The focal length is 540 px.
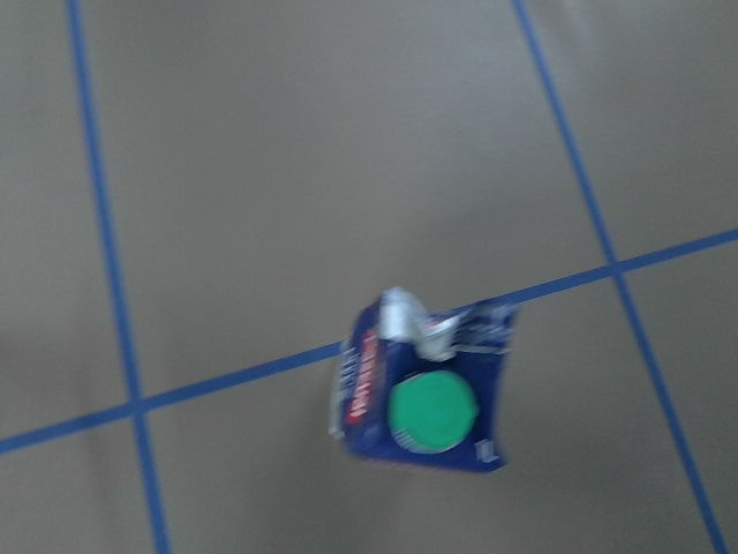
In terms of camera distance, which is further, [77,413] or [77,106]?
[77,106]

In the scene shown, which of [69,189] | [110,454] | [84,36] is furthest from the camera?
[84,36]

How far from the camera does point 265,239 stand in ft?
1.435

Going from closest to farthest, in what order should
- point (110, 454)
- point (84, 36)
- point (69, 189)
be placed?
point (110, 454)
point (69, 189)
point (84, 36)

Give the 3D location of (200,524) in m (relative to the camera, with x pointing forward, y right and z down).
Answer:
(0.386, -0.122, 0.176)

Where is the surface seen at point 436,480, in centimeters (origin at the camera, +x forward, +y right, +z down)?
(40.9, 5.1, 15.3)

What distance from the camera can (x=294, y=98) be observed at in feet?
1.535

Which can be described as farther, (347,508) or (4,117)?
(4,117)

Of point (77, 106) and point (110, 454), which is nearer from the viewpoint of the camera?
point (110, 454)

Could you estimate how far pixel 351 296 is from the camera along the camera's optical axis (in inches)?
17.10

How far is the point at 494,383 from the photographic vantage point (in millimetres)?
236

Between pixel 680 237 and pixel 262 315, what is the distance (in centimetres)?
37.1

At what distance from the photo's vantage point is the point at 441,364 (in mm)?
240

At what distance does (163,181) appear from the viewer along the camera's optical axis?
440mm

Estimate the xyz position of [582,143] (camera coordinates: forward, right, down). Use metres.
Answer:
(0.487, 0.194, -0.124)

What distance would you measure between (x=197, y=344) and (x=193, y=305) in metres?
0.031

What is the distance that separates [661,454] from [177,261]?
41.7 centimetres

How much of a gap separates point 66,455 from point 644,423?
445 millimetres

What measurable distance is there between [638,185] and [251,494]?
41.8cm

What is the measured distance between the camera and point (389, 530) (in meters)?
0.398

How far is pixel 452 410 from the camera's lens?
0.757 feet

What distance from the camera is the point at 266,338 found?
42.0 centimetres

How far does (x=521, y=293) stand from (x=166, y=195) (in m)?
0.304
